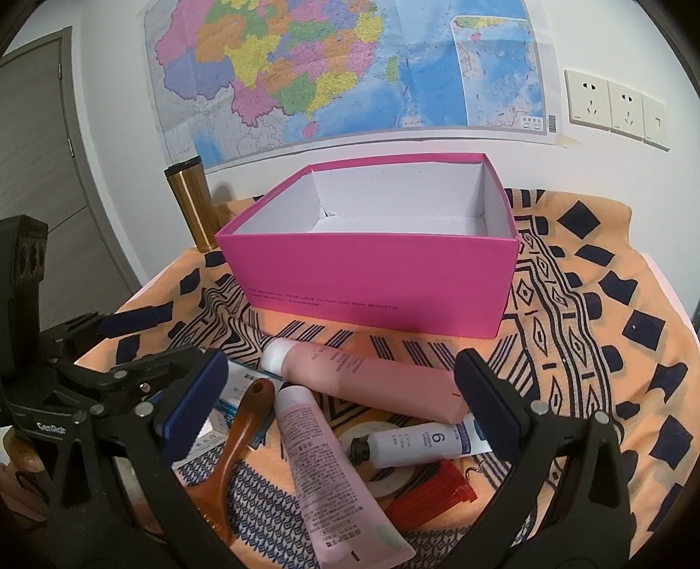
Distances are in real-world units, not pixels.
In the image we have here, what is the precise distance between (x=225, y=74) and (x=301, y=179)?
32.8 centimetres

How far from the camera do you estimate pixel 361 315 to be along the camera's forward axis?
10.09 inches

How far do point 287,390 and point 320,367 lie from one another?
30 mm

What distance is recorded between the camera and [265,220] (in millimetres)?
349

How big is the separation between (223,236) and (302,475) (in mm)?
235

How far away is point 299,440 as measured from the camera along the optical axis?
144mm

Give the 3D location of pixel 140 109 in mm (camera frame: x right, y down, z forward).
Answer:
(-637, -531, 559)

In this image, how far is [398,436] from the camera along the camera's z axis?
136 millimetres

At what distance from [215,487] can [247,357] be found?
5.71 inches

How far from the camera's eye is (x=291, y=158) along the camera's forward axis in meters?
0.49

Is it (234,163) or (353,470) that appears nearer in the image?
(353,470)

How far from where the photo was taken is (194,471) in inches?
6.00

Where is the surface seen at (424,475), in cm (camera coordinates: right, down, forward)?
(5.5, 13.0, 13.2)

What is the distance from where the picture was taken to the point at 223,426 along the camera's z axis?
0.572 feet

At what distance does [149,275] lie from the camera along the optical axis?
120.8 cm

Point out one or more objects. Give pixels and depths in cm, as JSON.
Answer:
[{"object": "white cap", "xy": [275, 357], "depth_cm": 21.3}, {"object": "open pink box", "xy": [376, 280], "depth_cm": 22.1}, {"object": "brown brush handle", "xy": [236, 442], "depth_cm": 15.5}, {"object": "pink tube", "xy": [333, 477], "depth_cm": 11.7}, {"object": "gold tumbler", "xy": [193, 206], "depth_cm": 46.5}, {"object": "small white tube", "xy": [420, 442], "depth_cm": 13.2}]

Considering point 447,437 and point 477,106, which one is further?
point 477,106

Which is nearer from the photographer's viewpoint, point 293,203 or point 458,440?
point 458,440
